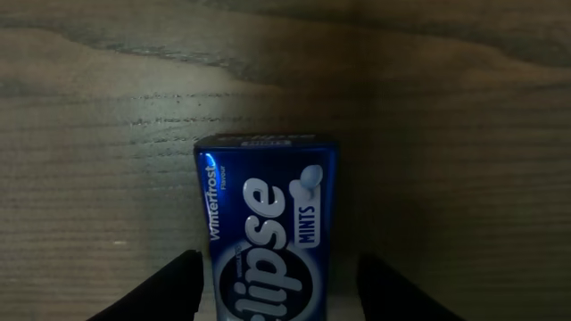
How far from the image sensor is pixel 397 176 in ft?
0.330

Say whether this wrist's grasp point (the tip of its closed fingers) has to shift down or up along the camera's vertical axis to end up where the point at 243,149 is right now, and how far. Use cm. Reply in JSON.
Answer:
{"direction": "up", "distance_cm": 3.4}

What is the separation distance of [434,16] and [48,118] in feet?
0.422

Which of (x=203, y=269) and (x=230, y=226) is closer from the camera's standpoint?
(x=230, y=226)

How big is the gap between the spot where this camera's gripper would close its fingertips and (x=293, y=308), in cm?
2.0

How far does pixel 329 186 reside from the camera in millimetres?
76

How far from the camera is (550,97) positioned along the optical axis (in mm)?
95

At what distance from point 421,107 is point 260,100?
0.053m

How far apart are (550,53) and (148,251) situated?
15.1cm

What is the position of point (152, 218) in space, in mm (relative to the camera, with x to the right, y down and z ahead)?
(-47, 19, 103)

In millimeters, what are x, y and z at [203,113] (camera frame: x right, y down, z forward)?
(-26, -16, 96)

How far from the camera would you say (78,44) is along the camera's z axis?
3.60 inches

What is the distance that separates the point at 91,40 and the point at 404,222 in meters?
0.120

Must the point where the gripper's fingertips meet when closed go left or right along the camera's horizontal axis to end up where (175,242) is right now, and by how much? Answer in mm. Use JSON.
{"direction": "left", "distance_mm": 40}

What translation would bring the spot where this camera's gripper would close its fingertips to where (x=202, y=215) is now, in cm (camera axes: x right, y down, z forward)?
(-2.9, -1.2, 0.4)

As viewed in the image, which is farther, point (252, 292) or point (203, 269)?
point (203, 269)

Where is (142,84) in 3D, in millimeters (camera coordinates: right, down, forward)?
(-46, -26, 94)

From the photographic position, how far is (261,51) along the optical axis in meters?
0.092

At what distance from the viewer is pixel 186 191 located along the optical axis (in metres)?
0.102

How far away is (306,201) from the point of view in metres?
0.075

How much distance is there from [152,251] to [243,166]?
0.059 metres

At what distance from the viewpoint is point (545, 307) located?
11.1 cm

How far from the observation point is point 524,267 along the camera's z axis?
10.8cm

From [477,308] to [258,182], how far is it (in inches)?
4.06
